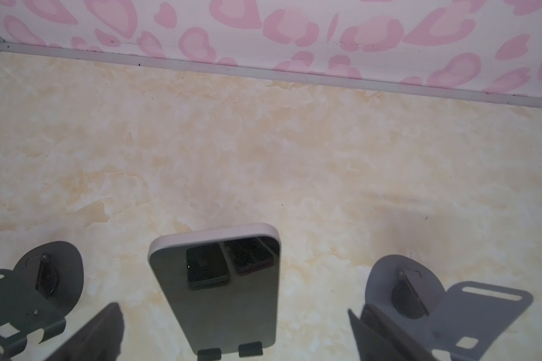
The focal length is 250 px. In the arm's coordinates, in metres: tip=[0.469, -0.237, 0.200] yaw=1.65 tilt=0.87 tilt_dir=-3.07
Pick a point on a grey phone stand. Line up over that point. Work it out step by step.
Grey phone stand: at (210, 356)
Where the gripper would land: (235, 308)
Error right in the picture ≈ -0.021 m
Error up in the picture ≈ -0.037 m
Picture right, in the arm's axes = (cos(yaw), sin(yaw)) = (cos(1.65), sin(1.65)) = (-0.079, 0.997)
Picture up, in the arm's axes = (-sin(yaw), cos(yaw)) = (-0.997, -0.079)
Move = error right × picture right + error up × picture up = -0.021 × (-0.079, 0.997) + (-0.037) × (-0.997, -0.079) = (0.039, -0.018) m
Target = tip + move = (0.469, -0.237) + (0.039, -0.018) = (0.508, -0.255) m
Distance to move = √(0.039² + (-0.018)²) = 0.043 m
Already lined up (within 0.02 m)? 0.043 ≥ 0.02, so no
